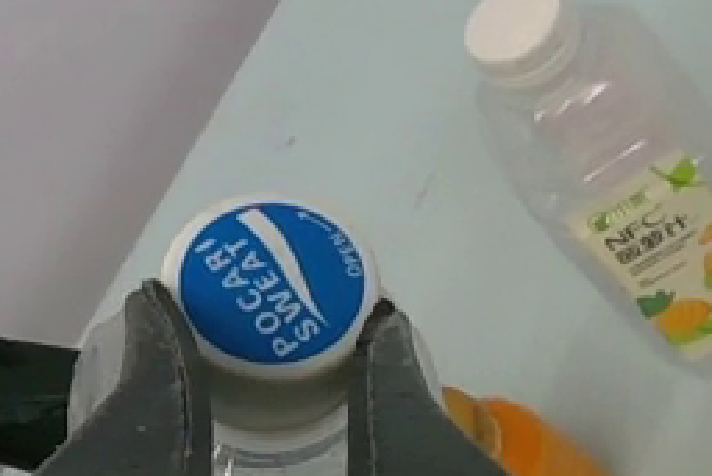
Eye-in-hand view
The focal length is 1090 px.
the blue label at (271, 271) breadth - 2.3cm
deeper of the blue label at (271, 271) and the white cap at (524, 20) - the white cap
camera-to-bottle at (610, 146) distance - 40.1cm
